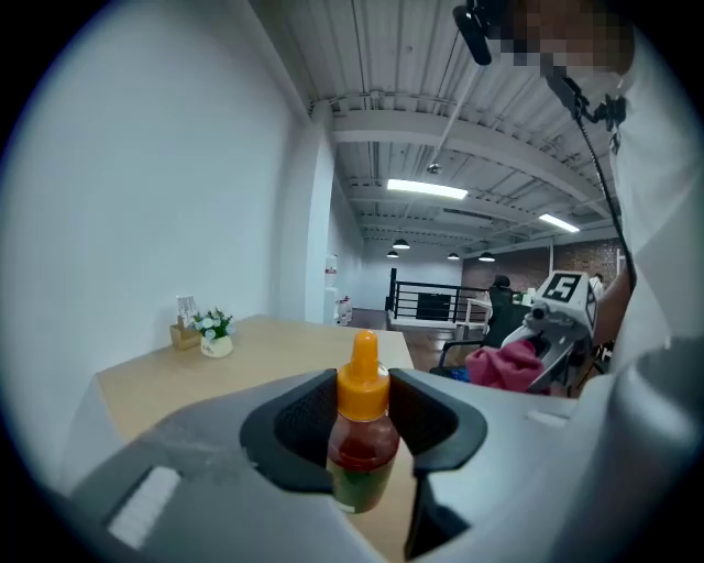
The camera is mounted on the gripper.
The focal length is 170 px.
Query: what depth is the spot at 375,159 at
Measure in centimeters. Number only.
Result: 222.6
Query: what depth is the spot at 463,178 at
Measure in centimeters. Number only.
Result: 223.8
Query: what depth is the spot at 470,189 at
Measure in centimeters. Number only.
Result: 248.9
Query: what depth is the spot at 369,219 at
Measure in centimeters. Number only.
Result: 442.2
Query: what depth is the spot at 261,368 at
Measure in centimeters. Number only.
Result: 47.8
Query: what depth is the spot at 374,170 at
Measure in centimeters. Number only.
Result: 251.9
